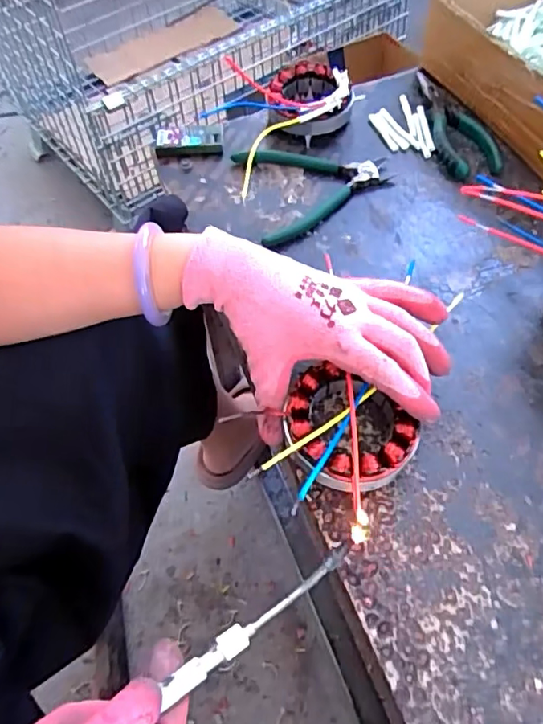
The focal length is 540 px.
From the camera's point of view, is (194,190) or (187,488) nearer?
(194,190)

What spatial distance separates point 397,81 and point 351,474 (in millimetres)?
464

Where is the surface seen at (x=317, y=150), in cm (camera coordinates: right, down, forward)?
(4.6, -21.1, 53.2)

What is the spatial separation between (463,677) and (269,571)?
59.4cm

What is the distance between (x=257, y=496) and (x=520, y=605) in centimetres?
62.4

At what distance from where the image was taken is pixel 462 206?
0.489m

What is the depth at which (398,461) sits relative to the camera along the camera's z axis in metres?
0.340

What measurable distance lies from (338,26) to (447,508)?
3.712 ft

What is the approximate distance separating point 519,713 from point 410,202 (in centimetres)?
38.6

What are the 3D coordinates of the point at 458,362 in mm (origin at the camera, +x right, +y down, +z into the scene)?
(138, 0, 406)

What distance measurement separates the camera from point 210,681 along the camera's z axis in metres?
0.789

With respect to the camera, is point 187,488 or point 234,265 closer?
point 234,265

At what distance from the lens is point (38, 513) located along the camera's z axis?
0.404m

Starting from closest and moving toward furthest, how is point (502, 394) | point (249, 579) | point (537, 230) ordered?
point (502, 394), point (537, 230), point (249, 579)

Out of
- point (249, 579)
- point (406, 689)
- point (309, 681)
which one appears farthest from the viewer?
point (249, 579)

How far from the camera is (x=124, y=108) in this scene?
931 millimetres

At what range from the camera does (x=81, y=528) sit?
0.414 metres

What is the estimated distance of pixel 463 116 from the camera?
534 mm

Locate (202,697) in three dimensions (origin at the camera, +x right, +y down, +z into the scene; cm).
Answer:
(-9.8, 46.6, 78.1)

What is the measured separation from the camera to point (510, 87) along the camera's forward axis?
0.479m

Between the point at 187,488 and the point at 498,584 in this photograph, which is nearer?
the point at 498,584

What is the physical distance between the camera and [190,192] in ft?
1.668

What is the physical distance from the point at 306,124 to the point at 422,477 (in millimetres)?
349
